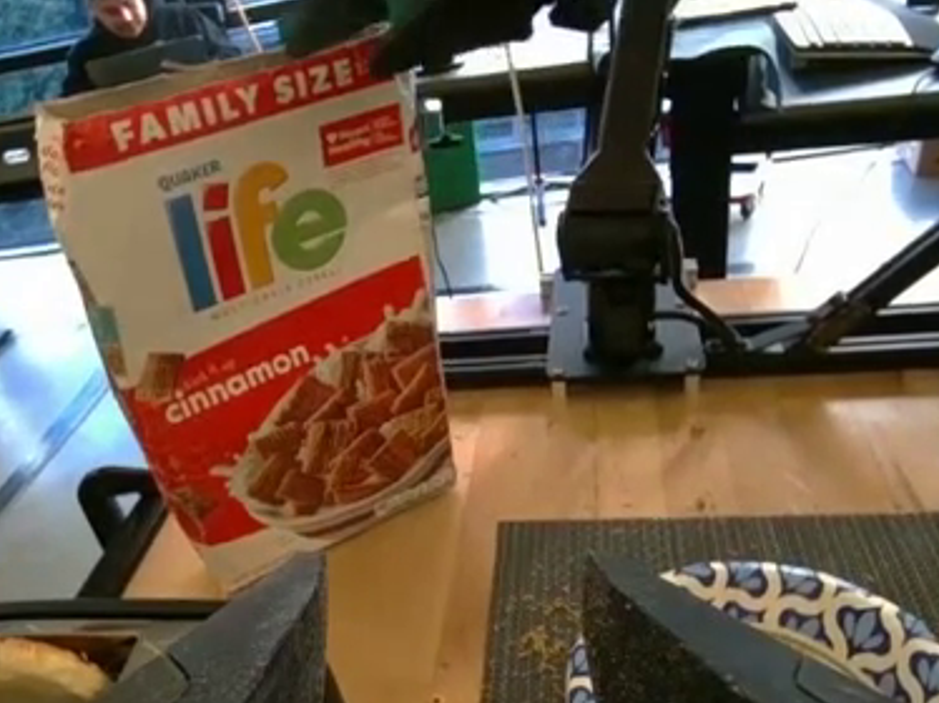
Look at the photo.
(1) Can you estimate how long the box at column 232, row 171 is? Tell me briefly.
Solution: Around 320 mm long.
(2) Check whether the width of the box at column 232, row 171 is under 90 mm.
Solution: No
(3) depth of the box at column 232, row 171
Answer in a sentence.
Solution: It's 443 mm away.
